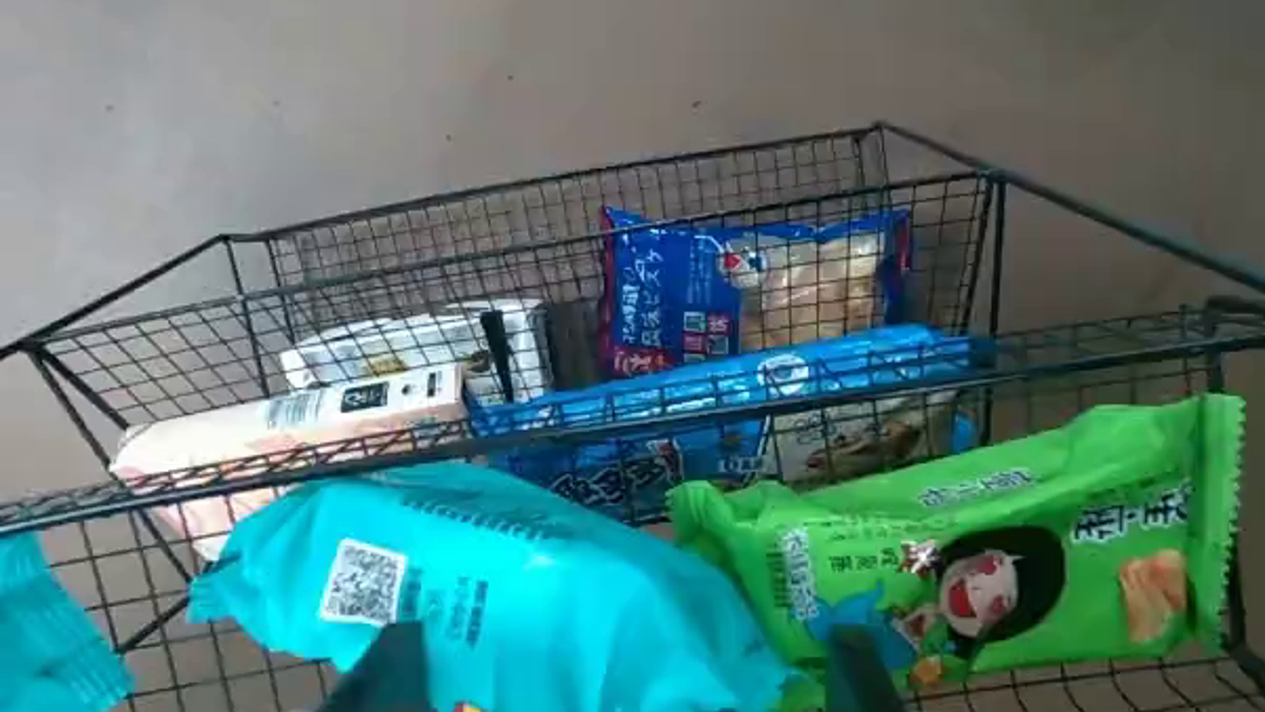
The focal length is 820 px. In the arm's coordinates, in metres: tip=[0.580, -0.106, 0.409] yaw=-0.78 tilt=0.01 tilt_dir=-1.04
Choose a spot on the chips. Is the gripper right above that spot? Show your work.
Chips: at (506, 618)
Where the gripper would land: (631, 642)
Gap right in the image ≈ -0.023 m
Gap up in the image ≈ 0.007 m
Image right, in the arm's axes = (cos(yaw), sin(yaw)) = (cos(-0.78), sin(-0.78)) = (0.711, -0.703)
Image up, in the arm's axes = (-sin(yaw), cos(yaw)) = (0.703, 0.711)
Move = gap right · image right + gap up · image up = -0.023 · (0.711, -0.703) + 0.007 · (0.703, 0.711) = (-0.011, 0.021) m
New position = tip + move = (0.580, -0.106) + (-0.011, 0.021) = (0.569, -0.085) m
Length of the move = √((-0.011)² + 0.021²) = 0.024 m
Lined up (within 0.02 m)? 0.024 ≥ 0.02, so no
